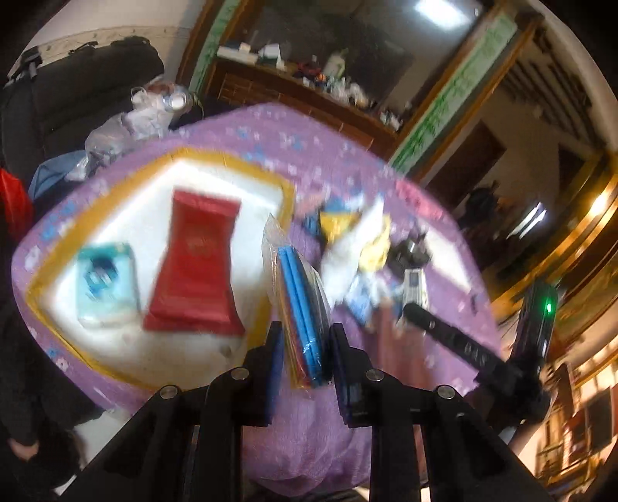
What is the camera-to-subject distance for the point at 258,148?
1.423 feet

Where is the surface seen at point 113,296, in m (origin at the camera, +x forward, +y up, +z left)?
(0.141, -0.024, 0.152)

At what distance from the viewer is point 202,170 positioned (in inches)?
11.94

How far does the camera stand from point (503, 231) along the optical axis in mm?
2481

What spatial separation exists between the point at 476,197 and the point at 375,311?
349.4 centimetres

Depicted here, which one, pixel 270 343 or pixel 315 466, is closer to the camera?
pixel 270 343

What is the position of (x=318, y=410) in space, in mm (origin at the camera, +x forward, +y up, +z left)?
(182, -128, -11)

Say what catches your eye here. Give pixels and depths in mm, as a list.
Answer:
- yellow-rimmed white foam tray [282, 193]: 328 mm
- small teal tissue packet [106, 281]: 143 mm
- flat red foil pack [195, 270]: 190 mm

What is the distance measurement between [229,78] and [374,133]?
0.938 metres

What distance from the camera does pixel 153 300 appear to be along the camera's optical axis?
160 mm

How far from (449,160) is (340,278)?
4637mm

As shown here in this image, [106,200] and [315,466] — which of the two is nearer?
[315,466]

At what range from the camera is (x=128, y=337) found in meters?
0.142

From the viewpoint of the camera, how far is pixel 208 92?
1.122 m

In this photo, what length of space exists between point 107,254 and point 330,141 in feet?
2.270

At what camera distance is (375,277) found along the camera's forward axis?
0.298 meters

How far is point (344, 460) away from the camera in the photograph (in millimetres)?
156

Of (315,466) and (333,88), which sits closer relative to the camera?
(315,466)
